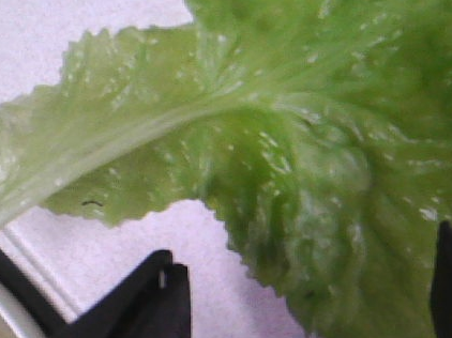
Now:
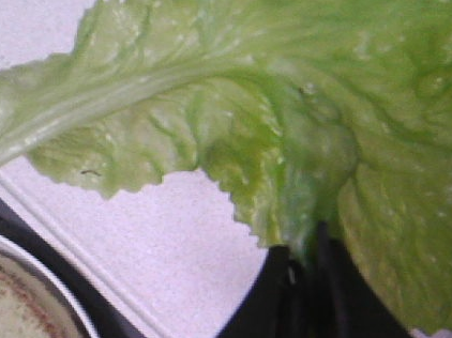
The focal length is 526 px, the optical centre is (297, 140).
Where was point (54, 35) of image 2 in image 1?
out of view
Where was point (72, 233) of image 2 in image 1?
[40, 249]
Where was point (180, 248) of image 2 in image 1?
hidden
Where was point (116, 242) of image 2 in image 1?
[98, 266]
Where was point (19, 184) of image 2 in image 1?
out of view
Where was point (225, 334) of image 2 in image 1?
on the gripper
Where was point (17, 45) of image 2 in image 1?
out of view
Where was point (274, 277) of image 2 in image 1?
on the gripper
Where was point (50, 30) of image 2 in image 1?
out of view
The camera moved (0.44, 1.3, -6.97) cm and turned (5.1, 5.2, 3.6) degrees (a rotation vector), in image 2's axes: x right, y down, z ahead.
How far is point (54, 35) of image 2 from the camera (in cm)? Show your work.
Match in image 1: out of view, so can't triangulate
Depth by eye ≈ 22.8 cm
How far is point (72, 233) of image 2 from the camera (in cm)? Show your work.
Match in image 1: (40, 249)
Lens distortion: small
Without the rotation = (40, 249) rotated by (-5.1, -5.2, -3.6) degrees = (-20, 325)
Parallax in x = -20 − 72 = -92 px
Pixels from centre = -20 − 297 = -317 px
Depth = (focal length × move right − pixels from centre × move ahead) ÷ parallax = (526 × 0.44 − (-317) × (-6.97)) ÷ (-92) = (231.44 − 2209.49) ÷ (-92) = -1978.05 ÷ (-92) = 21.5 cm
